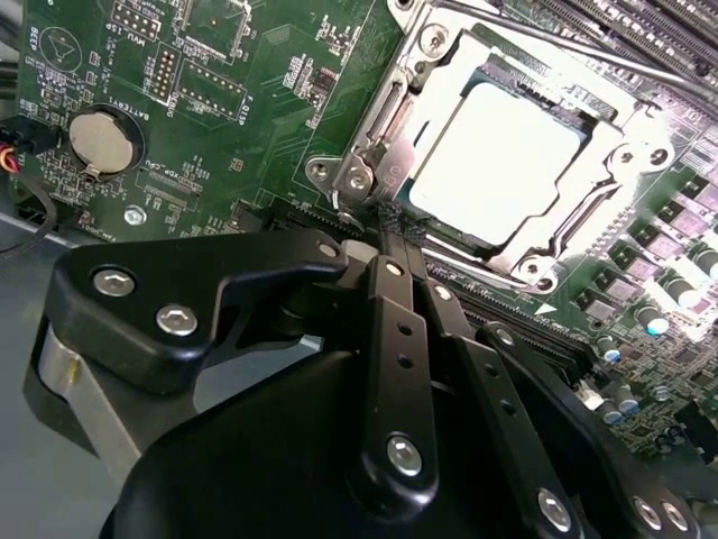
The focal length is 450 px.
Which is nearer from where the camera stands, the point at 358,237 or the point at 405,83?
the point at 405,83

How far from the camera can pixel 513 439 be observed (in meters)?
0.074

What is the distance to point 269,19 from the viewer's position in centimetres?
12.6

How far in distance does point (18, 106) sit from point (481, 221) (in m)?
0.155

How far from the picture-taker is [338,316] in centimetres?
11.1

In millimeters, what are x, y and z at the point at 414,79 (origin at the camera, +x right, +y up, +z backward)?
(17, 54, -128)

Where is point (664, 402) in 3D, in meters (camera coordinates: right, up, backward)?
(0.138, -0.061, -0.198)

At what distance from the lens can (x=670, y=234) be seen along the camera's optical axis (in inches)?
6.05

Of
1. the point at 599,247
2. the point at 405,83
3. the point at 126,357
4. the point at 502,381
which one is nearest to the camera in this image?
the point at 126,357

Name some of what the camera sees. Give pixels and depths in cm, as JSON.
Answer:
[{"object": "cpu cover", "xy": [611, 152], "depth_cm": 13.6}]

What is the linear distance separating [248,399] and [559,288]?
137 mm

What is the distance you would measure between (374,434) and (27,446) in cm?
21.9

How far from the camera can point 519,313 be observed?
0.175 metres

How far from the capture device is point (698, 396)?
0.196m

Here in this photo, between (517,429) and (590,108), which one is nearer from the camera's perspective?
(517,429)

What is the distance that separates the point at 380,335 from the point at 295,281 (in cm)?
2.7

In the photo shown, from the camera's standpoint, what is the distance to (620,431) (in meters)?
0.210

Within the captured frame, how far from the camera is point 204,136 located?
144 millimetres
